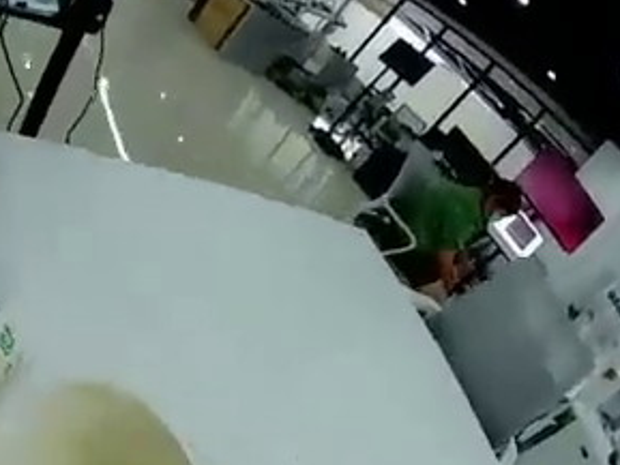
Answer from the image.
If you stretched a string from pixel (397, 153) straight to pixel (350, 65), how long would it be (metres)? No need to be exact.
about 1.8 m

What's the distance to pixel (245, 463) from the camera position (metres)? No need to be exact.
about 0.4 m

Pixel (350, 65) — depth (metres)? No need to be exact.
about 5.1 m

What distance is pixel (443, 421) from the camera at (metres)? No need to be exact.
about 0.7 m

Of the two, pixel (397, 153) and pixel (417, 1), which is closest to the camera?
pixel (397, 153)

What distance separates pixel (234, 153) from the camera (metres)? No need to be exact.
about 2.8 m

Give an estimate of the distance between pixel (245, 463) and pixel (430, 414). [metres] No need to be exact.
about 0.4 m

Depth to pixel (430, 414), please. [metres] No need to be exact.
about 0.7 m

